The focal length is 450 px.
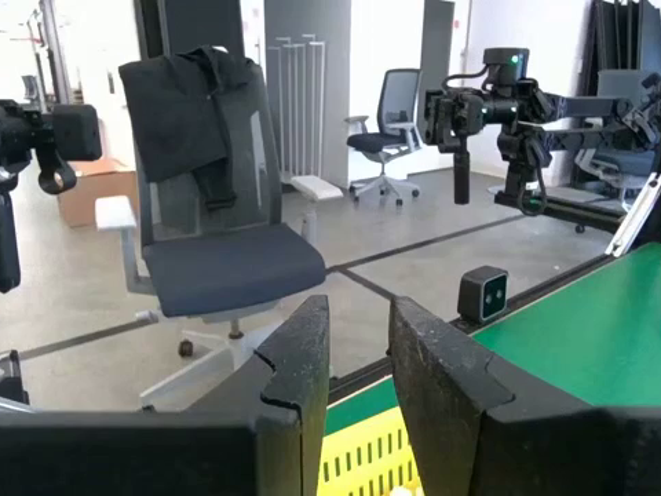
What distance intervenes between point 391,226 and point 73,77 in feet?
9.683

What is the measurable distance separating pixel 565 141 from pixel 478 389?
938mm

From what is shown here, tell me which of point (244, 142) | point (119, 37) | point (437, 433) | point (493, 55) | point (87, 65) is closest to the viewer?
point (437, 433)

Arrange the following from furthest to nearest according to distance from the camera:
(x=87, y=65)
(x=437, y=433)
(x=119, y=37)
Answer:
(x=87, y=65)
(x=119, y=37)
(x=437, y=433)

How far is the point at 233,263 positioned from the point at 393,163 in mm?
3561

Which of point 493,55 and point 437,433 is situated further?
point 493,55

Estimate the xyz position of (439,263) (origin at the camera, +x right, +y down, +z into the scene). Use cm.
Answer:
(68.4, 9.8, 279.8)

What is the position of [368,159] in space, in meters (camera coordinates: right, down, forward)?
(0.351, -0.823, 4.148)

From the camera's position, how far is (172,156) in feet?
3.660

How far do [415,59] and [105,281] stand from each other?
3.181 metres

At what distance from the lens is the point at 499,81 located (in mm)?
841

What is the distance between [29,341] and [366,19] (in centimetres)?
331.9

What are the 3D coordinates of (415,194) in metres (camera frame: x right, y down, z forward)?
(0.816, -0.511, 4.317)

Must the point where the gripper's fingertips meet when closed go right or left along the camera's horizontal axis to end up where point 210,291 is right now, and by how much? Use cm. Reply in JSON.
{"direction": "left", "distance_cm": 29.5}

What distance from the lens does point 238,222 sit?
1322mm

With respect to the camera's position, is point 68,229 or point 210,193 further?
point 68,229

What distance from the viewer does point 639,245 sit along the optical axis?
2.266ft

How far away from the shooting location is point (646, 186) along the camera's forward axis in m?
0.675

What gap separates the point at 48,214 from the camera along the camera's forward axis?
3849 mm

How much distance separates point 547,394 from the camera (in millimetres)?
62

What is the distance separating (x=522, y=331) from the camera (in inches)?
17.53

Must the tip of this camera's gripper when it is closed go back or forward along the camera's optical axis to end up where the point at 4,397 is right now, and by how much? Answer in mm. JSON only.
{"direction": "forward", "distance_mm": 293}

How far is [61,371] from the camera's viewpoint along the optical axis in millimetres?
1823

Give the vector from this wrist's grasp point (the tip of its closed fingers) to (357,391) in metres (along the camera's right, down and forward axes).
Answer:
(0.013, 0.106, 0.277)

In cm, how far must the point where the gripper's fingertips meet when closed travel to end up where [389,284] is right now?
243.6

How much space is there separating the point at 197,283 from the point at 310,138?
324.4cm

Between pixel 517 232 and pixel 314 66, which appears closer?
pixel 517 232
